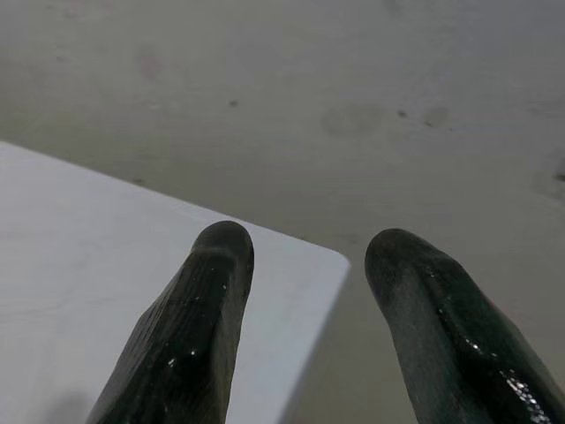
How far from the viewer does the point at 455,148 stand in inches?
16.44

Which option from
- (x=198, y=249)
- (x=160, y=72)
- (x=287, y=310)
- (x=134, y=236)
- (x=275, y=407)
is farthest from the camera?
(x=160, y=72)

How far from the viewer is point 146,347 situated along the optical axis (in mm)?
59

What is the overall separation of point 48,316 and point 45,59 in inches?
30.54

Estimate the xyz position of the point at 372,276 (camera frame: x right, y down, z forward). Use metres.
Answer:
(0.023, 0.018, 0.099)

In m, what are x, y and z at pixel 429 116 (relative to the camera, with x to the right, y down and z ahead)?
(0.165, -0.110, 0.417)

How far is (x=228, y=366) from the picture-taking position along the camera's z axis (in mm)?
70

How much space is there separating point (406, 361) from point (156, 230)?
35.0 centimetres

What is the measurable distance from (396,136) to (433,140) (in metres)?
0.043

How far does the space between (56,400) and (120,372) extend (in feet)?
0.624

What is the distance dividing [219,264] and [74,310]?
9.74 inches

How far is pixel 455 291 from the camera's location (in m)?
0.067

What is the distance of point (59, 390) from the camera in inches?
8.02

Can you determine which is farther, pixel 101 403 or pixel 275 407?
pixel 275 407

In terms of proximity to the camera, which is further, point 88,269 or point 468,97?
point 468,97

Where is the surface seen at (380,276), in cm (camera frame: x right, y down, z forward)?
(2.4, 1.7, 9.3)

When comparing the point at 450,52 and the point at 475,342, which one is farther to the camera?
the point at 450,52

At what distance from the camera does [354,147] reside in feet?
1.519

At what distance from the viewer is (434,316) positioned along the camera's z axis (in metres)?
0.065

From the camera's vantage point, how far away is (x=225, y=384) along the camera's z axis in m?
0.068

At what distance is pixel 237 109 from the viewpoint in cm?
50.9

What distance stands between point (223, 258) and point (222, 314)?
0.045 feet

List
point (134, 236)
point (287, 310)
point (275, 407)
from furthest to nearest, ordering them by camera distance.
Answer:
point (134, 236), point (287, 310), point (275, 407)
